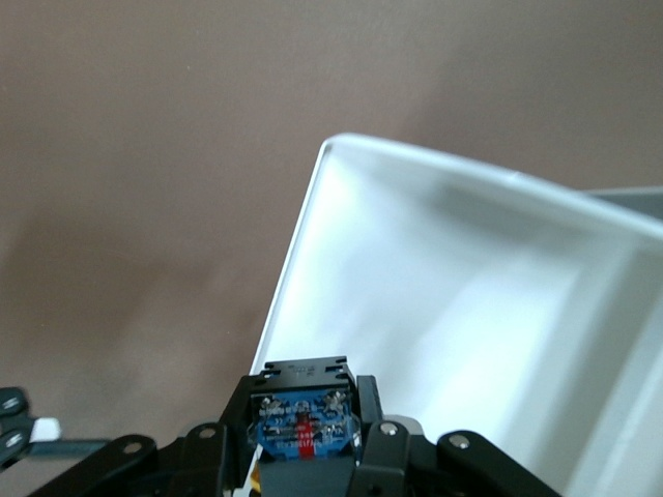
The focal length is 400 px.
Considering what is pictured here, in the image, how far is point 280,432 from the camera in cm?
13.5

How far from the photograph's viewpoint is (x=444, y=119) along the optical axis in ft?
1.121

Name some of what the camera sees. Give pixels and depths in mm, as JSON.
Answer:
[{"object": "red button", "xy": [304, 428], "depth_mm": 135}]

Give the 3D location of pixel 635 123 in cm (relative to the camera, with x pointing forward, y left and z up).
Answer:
(34.4, -26.1, 11.0)

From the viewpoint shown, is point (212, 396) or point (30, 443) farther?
point (212, 396)

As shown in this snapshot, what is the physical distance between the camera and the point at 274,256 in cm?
35.5

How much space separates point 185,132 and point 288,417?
0.918 ft

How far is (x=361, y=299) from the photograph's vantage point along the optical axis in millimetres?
220

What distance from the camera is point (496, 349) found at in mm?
225

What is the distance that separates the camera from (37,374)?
36.7cm

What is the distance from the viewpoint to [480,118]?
34.2 cm

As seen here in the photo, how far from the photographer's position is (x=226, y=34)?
329mm

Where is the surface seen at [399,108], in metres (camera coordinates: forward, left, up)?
(0.340, -0.056, 0.121)

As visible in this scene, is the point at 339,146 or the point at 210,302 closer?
the point at 339,146

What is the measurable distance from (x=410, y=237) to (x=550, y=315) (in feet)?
0.296

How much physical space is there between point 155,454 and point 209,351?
0.868 ft

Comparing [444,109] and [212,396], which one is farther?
[212,396]

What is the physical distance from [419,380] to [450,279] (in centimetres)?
6.1
